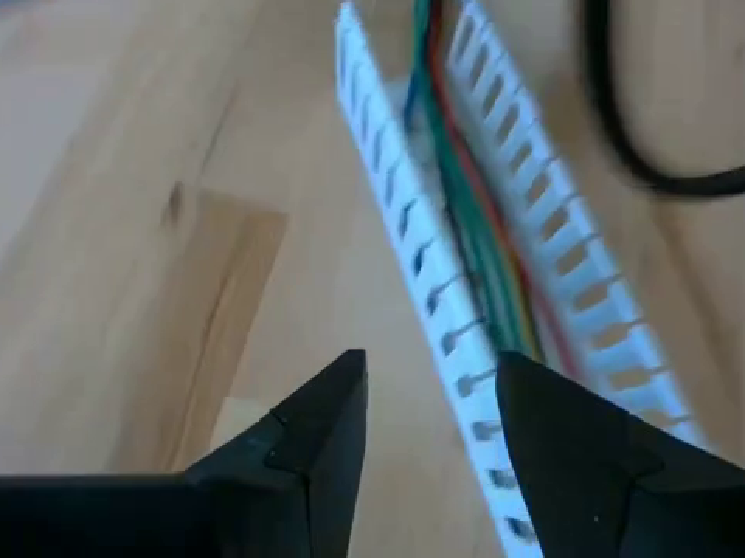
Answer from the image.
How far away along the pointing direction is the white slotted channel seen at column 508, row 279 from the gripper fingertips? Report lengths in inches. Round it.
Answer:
Looks like 4 inches.
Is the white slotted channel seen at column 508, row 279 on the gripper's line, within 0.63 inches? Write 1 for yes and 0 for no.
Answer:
0
